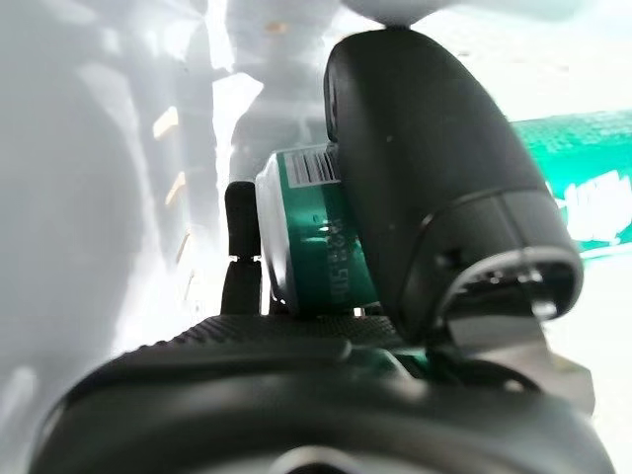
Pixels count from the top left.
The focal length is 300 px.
Input: the depth at the surface at column 320, row 300? Answer in inches. Tell me briefly.
Output: It's 3.4 inches away.
Input: What is the distance between the camera and the surface at column 342, row 235? Answer in inches. Tell me briefly.
Output: That's 3.1 inches.
Input: Where in the image can you see the can?
Output: column 309, row 237
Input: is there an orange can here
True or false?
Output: False.
